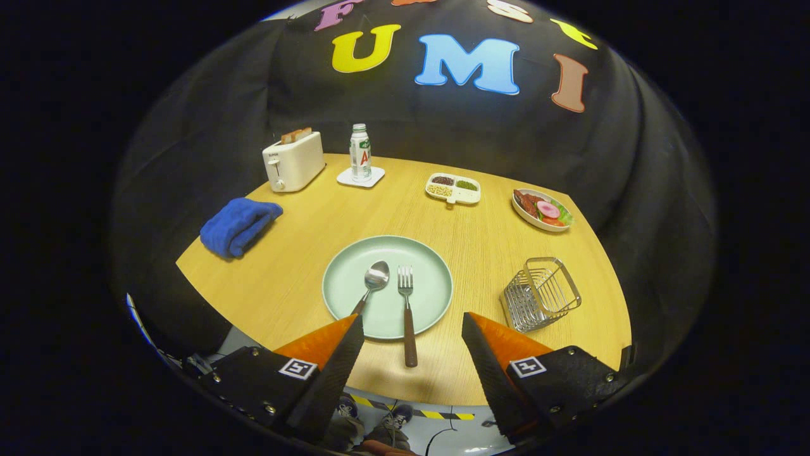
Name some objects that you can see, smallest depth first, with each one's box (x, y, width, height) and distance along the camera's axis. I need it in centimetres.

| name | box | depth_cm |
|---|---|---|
| metal wire basket | [501, 257, 81, 75] | 31.6 |
| light green plate | [322, 236, 131, 103] | 32.1 |
| white toaster | [262, 132, 64, 60] | 50.1 |
| white bowl of food | [511, 189, 63, 43] | 51.5 |
| white bottle | [349, 124, 22, 58] | 54.2 |
| white divided dish | [425, 173, 56, 31] | 56.1 |
| white divided dish | [337, 167, 48, 20] | 63.2 |

